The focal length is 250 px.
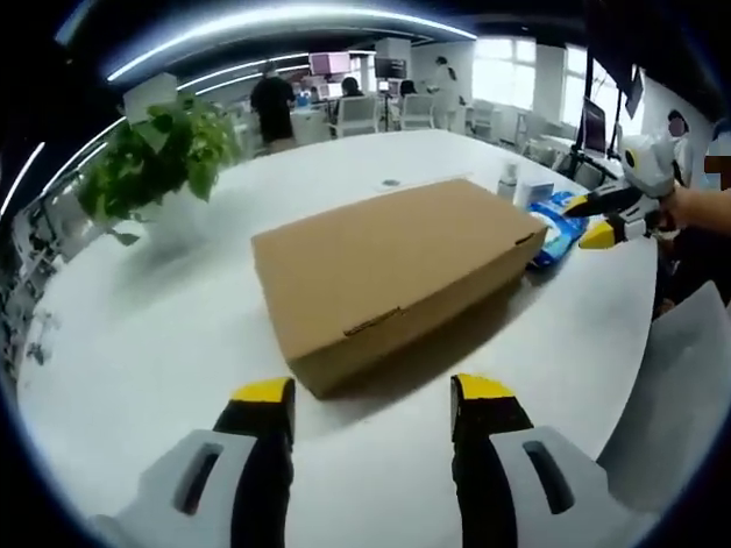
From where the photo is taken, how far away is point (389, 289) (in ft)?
0.56

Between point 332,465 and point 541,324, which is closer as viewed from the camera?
point 332,465

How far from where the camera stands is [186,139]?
11.59 inches

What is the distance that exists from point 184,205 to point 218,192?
0.30 meters

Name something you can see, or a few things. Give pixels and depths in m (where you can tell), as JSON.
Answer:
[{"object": "white tabletop", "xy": [142, 342]}, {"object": "potted plant", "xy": [155, 156]}, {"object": "shoe box", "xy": [395, 265], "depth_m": 0.190}]

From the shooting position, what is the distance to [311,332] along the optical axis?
0.15m

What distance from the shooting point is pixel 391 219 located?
0.24 meters

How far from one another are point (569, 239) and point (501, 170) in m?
0.42

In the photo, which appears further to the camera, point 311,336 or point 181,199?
point 181,199

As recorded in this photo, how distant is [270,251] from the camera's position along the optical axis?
21.5 centimetres

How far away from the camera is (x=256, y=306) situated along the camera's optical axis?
285 millimetres

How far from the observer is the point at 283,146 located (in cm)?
237.0

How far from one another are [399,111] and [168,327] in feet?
10.77

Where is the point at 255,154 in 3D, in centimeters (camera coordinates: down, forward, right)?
(-148.7, 259.5, -138.9)

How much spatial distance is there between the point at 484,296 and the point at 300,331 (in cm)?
17.6

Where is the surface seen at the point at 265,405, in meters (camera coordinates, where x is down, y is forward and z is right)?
(0.047, 0.074, -0.036)

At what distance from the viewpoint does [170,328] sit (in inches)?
10.16

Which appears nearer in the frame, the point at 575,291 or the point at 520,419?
the point at 520,419
